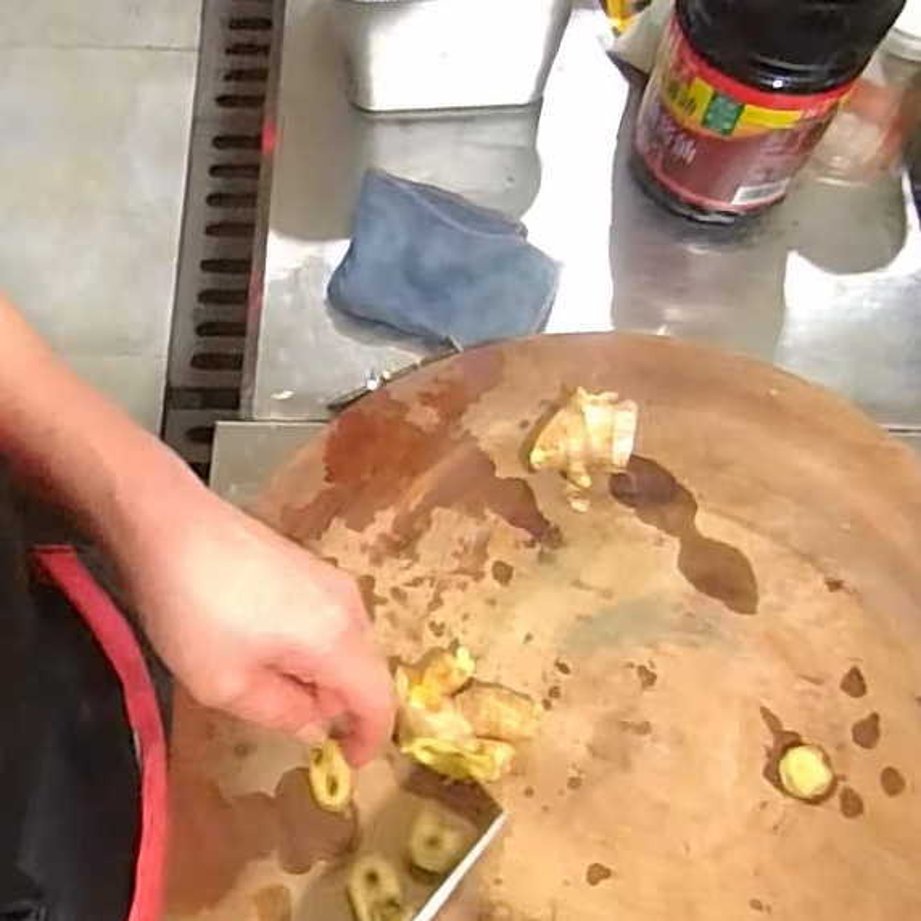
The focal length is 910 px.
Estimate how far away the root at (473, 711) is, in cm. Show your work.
Edges: (398, 716), (538, 716)
Physical size ≈ 6.5 cm
Size in the image = 538 - 398 = 140 px
Distance from the camera = focal length * physical size / size in the image = 910 * 6.5 / 140 = 42.2 cm
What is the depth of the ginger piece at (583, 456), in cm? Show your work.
Edges: (613, 391), (537, 471)
Physical size ≈ 5.7 cm
Size in the image = sqrt((613 - 537)^2 + (471 - 391)^2) = 110 px
Distance from the camera = focal length * physical size / size in the image = 910 * 5.7 / 110 = 47.2 cm
